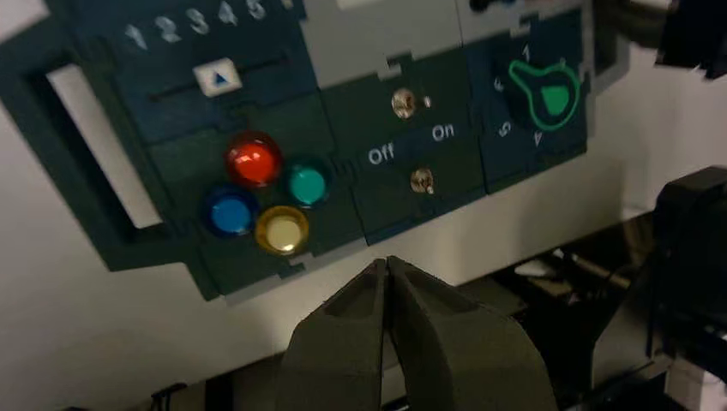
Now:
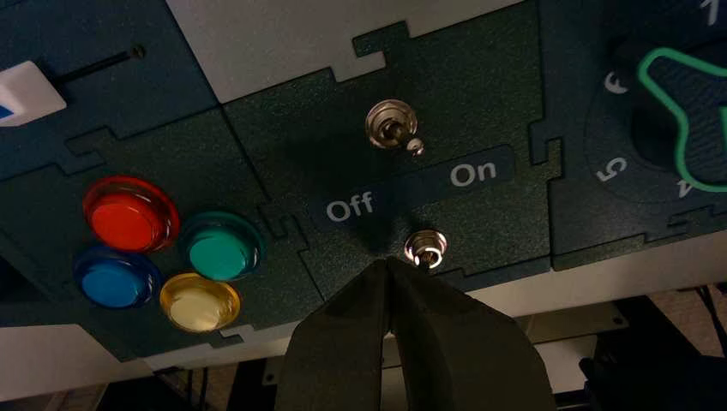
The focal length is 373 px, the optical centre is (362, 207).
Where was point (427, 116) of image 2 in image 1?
[420, 99]
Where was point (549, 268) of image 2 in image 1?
[485, 193]
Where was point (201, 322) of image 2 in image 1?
[286, 243]
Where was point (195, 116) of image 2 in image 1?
[305, 95]
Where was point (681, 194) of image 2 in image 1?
[536, 144]
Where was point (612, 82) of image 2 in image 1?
[497, 83]
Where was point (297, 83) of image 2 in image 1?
[360, 79]
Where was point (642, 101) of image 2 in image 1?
[511, 90]
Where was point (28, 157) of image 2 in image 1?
[199, 120]
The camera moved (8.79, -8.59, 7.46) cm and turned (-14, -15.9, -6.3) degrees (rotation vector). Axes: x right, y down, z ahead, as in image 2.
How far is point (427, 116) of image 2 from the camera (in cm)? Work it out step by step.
Match in image 1: (420, 99)
Lens distortion: small
With the camera's turn undone = (420, 99) rotated by (14, 15.9, 6.3) degrees = (569, -12)
Disparity in x = 569 - 427 = 142 px
Pixels from centre = 569 - 362 = 207 px
Depth = (focal length * move right - pixels from centre * move ahead) / disparity = (373 * 8.79 - 207 * 7.46) / 142 = (3278.67 - 1544.22) / 142 = 1734.45 / 142 = 12.2 cm
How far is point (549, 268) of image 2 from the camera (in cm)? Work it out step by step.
Match in image 1: (485, 193)
Lens distortion: small
With the camera's turn undone = (485, 193) rotated by (14, 15.9, 6.3) degrees = (630, 112)
Disparity in y = 112 - 268 = -156 px
Pixels from centre = 112 - 207 = -95 px
Depth = (focal length * move down - pixels from centre * move ahead) / disparity = (373 * (-8.59) - (-95) * 7.46) / (-156) = (-3204.07 - (-708.7)) / (-156) = -2495.37 / (-156) = 16.0 cm
